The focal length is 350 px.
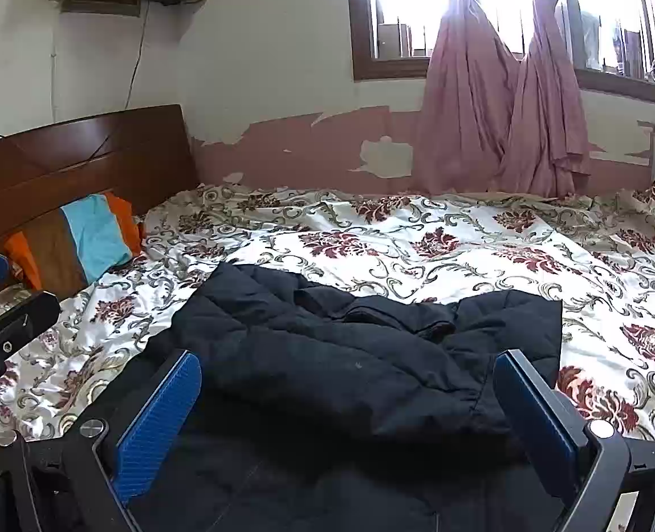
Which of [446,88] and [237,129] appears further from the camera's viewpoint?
[237,129]

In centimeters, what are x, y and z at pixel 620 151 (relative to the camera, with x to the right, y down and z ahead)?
(111.4, -42.9, 93.9)

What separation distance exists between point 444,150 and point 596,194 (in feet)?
2.078

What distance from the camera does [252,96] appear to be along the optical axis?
1422 millimetres

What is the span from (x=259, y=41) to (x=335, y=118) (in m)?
0.511

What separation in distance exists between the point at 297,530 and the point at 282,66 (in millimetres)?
1534

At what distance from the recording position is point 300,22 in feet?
3.959

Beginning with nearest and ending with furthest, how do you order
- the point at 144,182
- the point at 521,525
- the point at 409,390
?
the point at 521,525 < the point at 409,390 < the point at 144,182

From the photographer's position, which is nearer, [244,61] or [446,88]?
[446,88]

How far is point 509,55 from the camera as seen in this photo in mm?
967

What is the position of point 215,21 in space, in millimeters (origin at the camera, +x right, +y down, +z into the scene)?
(-547, -1146, 1312)

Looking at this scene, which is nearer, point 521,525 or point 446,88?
point 521,525

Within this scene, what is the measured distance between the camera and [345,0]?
1.106 m

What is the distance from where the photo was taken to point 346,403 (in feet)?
0.891

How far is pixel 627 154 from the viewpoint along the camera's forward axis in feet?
3.053

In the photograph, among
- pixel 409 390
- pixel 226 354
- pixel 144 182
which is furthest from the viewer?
pixel 144 182

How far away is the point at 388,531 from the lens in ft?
0.667

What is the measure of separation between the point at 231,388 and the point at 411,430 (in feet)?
0.550

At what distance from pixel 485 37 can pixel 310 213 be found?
901 mm

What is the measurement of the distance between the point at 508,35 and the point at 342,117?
0.752 m

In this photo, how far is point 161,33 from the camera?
4.259ft

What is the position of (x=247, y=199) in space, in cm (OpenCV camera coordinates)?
(-31.1, -25.5, 131.7)

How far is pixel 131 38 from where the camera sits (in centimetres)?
115.8
